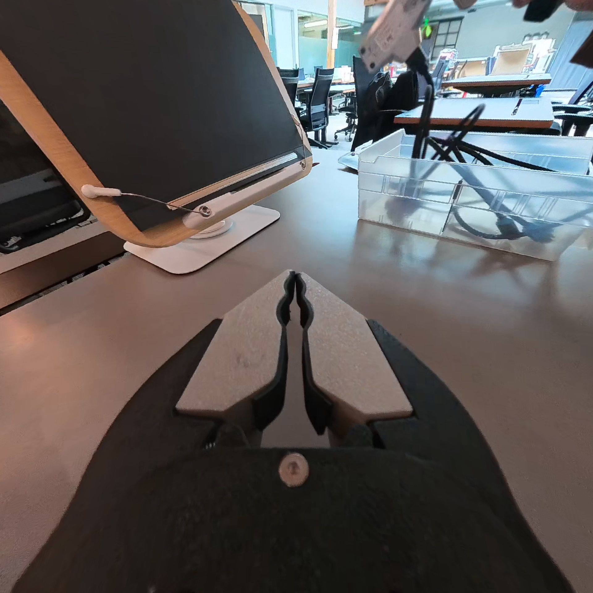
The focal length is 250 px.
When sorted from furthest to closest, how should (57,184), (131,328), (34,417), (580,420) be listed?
(57,184)
(131,328)
(34,417)
(580,420)

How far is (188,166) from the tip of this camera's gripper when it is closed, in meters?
0.189

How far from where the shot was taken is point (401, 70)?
4.650 metres

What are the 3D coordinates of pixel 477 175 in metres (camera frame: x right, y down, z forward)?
(0.216, -0.144, 0.296)

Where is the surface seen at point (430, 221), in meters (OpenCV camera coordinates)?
(0.196, -0.109, 0.365)

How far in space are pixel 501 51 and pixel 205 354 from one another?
6317mm

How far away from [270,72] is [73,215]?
166.2 centimetres

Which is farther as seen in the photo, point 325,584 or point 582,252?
point 582,252

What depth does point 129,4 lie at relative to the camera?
24.1 cm

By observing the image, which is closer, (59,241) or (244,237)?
(244,237)

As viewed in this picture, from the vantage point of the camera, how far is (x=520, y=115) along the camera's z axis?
1332 millimetres

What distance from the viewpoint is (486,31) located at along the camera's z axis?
15.444 feet

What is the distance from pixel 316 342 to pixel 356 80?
234.5cm

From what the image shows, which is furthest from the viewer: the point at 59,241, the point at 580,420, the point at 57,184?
the point at 57,184

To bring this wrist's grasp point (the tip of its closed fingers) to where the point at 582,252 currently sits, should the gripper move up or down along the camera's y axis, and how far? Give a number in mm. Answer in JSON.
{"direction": "up", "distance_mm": 43}

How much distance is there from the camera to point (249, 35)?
13.25 inches

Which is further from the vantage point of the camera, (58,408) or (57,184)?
(57,184)

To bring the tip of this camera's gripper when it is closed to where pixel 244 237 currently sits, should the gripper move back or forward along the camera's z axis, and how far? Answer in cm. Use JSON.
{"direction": "forward", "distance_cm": 24.0}

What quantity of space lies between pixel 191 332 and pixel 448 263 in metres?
0.322

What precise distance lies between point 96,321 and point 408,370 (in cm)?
32.1

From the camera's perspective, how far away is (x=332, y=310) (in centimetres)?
10.1

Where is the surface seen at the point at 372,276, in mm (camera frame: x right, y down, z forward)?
(95, -24, 309)

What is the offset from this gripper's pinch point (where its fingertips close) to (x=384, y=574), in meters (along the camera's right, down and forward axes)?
(0.014, 0.057, -0.114)

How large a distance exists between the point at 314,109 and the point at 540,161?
150.36 inches

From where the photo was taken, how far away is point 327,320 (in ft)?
0.313

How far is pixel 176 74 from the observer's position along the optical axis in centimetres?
25.7

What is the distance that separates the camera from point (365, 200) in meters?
0.400
